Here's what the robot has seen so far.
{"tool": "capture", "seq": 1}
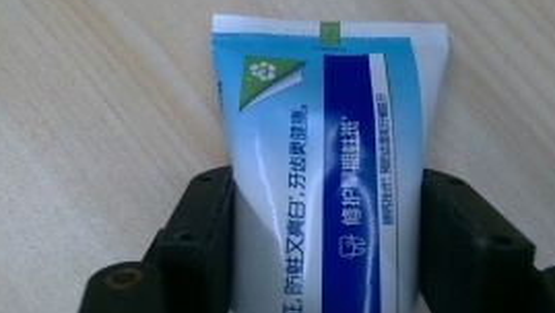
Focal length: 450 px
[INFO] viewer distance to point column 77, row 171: 11.4 cm
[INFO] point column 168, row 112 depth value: 11.7 cm
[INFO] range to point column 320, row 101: 10.0 cm
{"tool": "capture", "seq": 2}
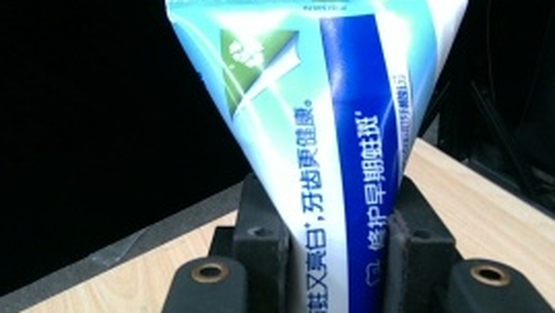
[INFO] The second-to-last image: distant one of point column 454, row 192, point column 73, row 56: point column 73, row 56
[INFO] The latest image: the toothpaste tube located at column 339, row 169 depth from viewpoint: 7.8 cm
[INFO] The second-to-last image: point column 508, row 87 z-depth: 11.8 cm
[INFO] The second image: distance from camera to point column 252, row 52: 8.1 cm
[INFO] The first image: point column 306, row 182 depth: 9.3 cm
